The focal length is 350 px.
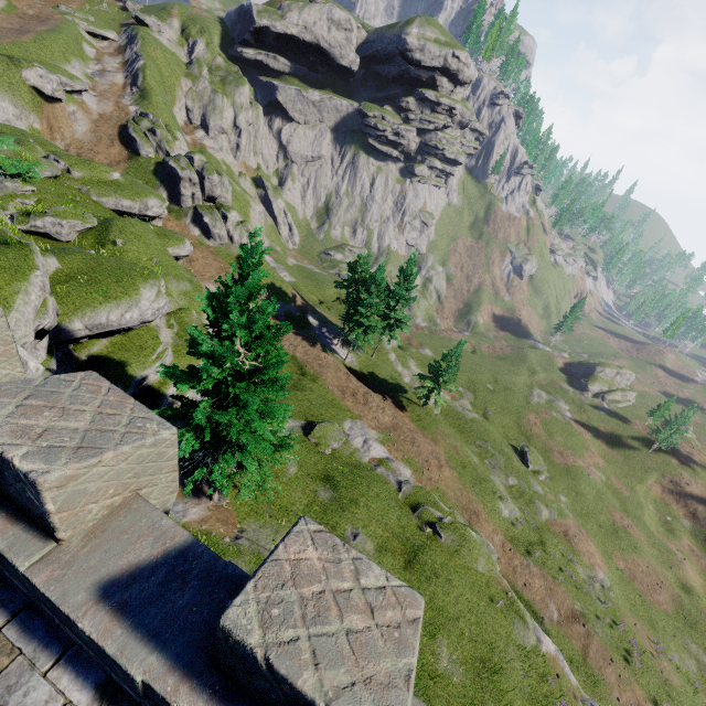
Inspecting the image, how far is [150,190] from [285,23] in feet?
176

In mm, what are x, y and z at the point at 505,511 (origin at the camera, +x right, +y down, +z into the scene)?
(14959, 15499, 34562)

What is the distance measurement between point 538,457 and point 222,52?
87727 millimetres

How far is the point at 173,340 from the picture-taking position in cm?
2320

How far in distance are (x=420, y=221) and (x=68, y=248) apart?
71.8m

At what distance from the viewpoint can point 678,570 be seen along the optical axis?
41500 millimetres

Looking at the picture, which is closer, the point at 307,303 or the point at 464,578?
the point at 464,578

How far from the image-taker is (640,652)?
27.5 meters

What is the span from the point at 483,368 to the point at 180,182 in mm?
55196

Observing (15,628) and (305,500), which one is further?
(305,500)

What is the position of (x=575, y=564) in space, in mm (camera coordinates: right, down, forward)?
(21114, 20066, 33531)

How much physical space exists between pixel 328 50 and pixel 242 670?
86.3m

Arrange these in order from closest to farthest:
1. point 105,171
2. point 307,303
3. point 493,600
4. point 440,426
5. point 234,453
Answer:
point 234,453, point 493,600, point 105,171, point 440,426, point 307,303

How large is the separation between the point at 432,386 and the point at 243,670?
39162 mm

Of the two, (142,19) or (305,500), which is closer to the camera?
(305,500)

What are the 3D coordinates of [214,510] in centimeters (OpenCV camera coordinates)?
(-699, 793, 1781)

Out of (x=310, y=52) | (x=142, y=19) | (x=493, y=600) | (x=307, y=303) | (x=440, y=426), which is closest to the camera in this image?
(x=493, y=600)

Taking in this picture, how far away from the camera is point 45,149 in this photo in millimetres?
32656

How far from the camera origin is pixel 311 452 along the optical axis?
25.8 m

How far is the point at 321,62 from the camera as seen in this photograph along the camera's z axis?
2699 inches

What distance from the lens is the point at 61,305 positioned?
56.3ft

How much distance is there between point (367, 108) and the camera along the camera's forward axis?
69.8m

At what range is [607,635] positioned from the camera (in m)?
28.1
